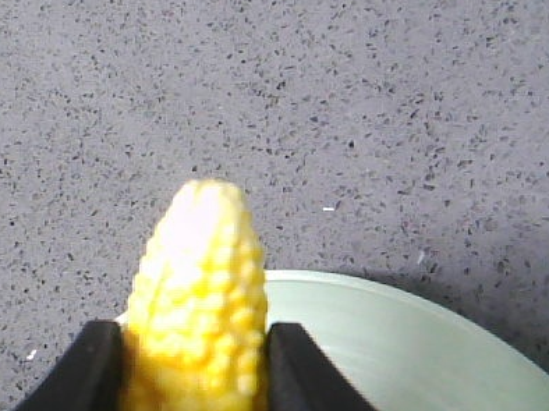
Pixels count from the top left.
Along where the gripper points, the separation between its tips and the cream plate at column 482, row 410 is 5 centimetres.
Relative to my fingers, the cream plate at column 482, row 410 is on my right.
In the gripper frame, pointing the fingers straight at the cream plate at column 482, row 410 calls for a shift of 8 centimetres right and 5 centimetres down.
